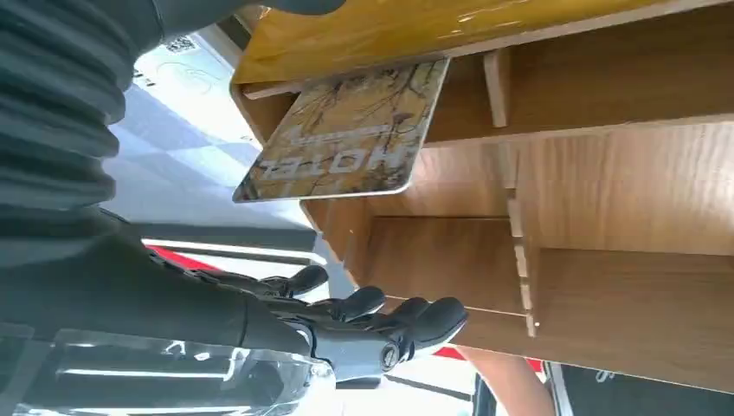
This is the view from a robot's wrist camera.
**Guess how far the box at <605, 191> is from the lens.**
6.5 in

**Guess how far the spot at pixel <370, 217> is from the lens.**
9.7 in

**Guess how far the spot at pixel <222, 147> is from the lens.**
87.0 in

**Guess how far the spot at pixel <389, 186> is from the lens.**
3.3 in

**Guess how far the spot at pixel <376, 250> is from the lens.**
9.4 in

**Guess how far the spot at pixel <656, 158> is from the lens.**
5.7 in

